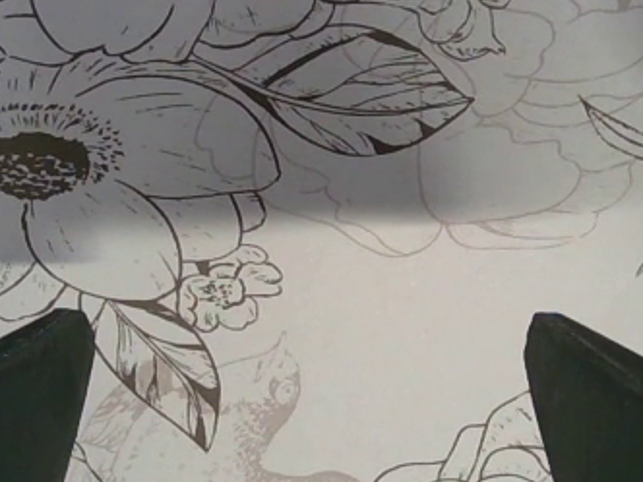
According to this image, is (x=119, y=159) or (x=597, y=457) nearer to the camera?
(x=597, y=457)

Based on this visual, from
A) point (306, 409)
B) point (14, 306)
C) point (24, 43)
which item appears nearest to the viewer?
point (24, 43)

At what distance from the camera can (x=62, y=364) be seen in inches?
5.42

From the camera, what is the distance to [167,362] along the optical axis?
0.18 metres

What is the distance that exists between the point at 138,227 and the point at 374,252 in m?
0.05

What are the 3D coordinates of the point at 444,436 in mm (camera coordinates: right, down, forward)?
(32, 51, 200)

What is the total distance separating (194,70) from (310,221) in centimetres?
4.2

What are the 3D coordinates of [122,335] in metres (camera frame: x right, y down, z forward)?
(-0.046, 0.022, 0.176)

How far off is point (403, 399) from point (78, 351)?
0.278 ft

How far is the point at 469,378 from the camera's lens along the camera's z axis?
0.19 metres

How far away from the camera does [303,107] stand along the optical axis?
0.16 metres

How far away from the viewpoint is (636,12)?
6.26 inches

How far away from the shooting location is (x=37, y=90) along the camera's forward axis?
0.495ft

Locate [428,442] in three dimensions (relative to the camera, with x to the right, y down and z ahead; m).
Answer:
(0.028, 0.053, 0.200)

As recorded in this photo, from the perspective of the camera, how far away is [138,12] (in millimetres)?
147

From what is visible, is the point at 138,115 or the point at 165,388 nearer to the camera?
the point at 138,115

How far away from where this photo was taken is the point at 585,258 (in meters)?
0.18

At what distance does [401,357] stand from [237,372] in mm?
41

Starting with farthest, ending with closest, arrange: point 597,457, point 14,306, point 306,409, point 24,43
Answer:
point 306,409
point 14,306
point 24,43
point 597,457

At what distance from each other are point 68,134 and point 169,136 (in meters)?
0.02

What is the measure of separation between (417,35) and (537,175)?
4.3cm

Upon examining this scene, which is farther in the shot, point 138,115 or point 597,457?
point 138,115

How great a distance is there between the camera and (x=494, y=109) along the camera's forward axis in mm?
164
